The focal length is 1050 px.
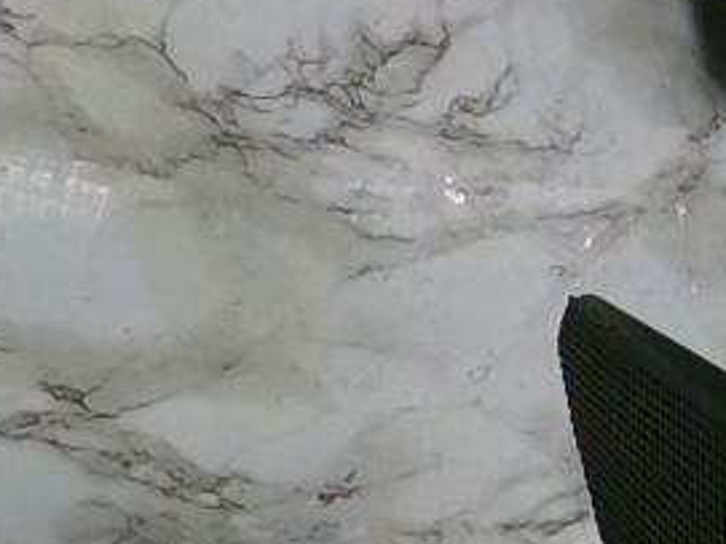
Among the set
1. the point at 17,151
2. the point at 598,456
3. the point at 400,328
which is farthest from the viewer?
the point at 400,328

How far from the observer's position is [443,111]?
34.9 centimetres

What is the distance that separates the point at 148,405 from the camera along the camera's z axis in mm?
318

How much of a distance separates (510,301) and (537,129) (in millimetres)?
59

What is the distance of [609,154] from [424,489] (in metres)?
0.13

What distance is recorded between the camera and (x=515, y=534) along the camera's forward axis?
1.140ft

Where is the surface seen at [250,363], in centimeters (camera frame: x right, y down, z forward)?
(-3.5, 2.8, 32.7)

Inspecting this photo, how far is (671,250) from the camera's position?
369mm

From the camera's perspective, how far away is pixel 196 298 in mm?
324

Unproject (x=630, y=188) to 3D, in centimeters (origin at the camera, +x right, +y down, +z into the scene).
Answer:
(9.2, -2.9, 36.6)

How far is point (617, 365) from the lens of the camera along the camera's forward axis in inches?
5.17

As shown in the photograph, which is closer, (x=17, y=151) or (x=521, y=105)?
(x=17, y=151)

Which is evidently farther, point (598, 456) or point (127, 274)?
point (127, 274)

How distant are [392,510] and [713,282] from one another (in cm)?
13.7

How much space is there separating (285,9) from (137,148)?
0.07 metres

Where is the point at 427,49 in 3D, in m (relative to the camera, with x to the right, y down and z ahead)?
(0.021, -0.075, 0.349)

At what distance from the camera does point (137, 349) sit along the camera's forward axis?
0.32m

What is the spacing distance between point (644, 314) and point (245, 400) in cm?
13.9

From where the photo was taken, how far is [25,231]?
1.019ft

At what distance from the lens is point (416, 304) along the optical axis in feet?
1.12

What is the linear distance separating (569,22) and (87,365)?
0.20 meters

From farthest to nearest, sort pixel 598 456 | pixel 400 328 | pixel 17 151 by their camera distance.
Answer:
pixel 400 328
pixel 17 151
pixel 598 456

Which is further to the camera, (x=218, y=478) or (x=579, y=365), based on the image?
(x=218, y=478)
